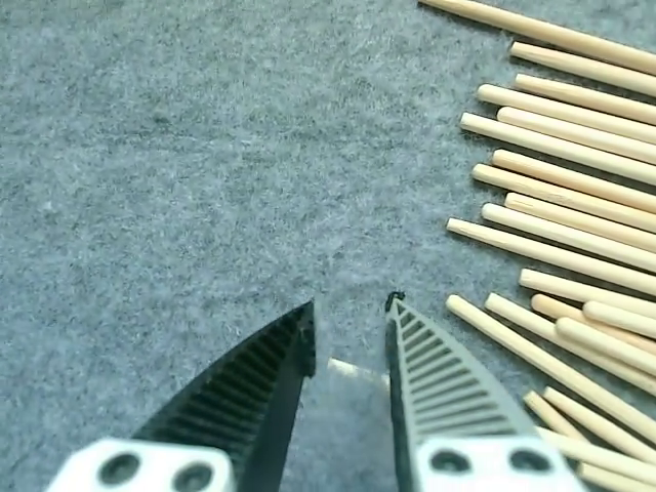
Query: What is the distance between the camera and the spot at (490, 175)? Answer in inches.
Result: 6.2 inches
Query: Looking at this photo, what's the depth of the spot at (461, 164)? Answer in inches.
Result: 6.4 inches
Query: So how far away from us is the spot at (308, 287) in this picture? Answer in inches.
Result: 6.5 inches
Query: Which is the more distant of the spot at (228, 138) and the spot at (429, 282)?
Result: the spot at (228, 138)
Query: Give the 3D distance separating the spot at (429, 282) and the spot at (461, 164). Answer in inches.
Result: 1.7 inches
Query: How far away does the spot at (87, 179) sit from the point where this was shot? Answer in inches.
Result: 7.5 inches
